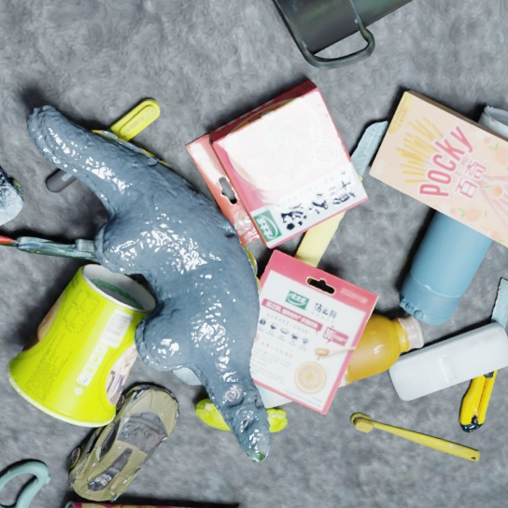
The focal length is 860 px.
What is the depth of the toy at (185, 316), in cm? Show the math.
Edges: (98, 133), (262, 460)
True size ≈ 32.4 cm
Size in pixels = √((262 − 98)² + (460 − 133)²) = 366 px
Distance = focal length × true size / size in pixels = 860 × 32.4 / 366 = 76.1 cm
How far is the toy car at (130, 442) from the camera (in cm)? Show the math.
Edges: (166, 389), (80, 496)
True size ≈ 14.8 cm
Size in pixels = √((166 − 80)² + (496 − 389)²) = 137 px
Distance = focal length × true size / size in pixels = 860 × 14.8 / 137 = 92.9 cm
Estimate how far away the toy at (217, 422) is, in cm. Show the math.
Edges: (194, 411), (287, 424)
True size ≈ 10.1 cm
Size in pixels = √((287 − 194)² + (424 − 411)²) = 94 px
Distance = focal length × true size / size in pixels = 860 × 10.1 / 94 = 92.4 cm
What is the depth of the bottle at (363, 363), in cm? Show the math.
Edges: (269, 407), (414, 318)
True size ≈ 17.8 cm
Size in pixels = √((414 − 269)² + (407 − 318)²) = 170 px
Distance = focal length × true size / size in pixels = 860 × 17.8 / 170 = 90.0 cm
